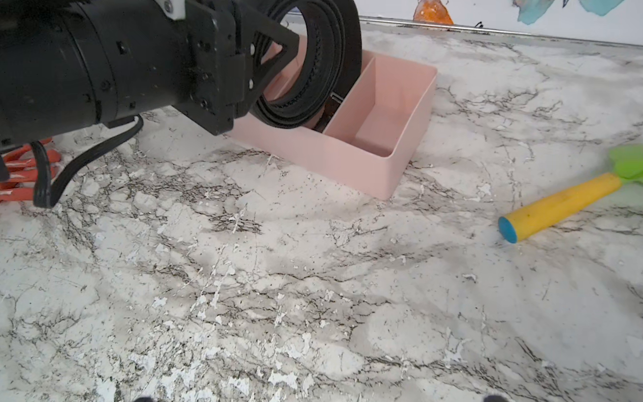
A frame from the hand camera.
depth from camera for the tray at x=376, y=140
39.7 centimetres.

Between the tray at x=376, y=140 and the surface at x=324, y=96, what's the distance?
10.8 centimetres.

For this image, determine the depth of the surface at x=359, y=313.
30.3 centimetres.

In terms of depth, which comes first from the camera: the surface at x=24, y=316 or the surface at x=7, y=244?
The surface at x=24, y=316.

